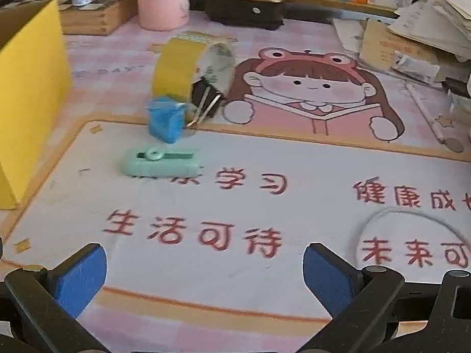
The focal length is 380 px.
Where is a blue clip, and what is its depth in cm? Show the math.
Position in the image: (166, 119)
Opposite edges: (148, 113), (184, 126)
Size in pixels = √((184 − 148)² + (126 − 113)²) = 38 px
Real size ≈ 3.7 cm
Distance = focal length × real size ÷ size in pixels = 380 × 3.7 ÷ 38 = 37.0 cm
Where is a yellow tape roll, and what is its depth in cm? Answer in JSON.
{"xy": [189, 65], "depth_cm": 34.4}
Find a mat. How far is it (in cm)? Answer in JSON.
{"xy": [318, 147], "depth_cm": 36.1}
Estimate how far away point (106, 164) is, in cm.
34.7
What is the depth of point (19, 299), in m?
0.07
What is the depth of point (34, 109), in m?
0.34
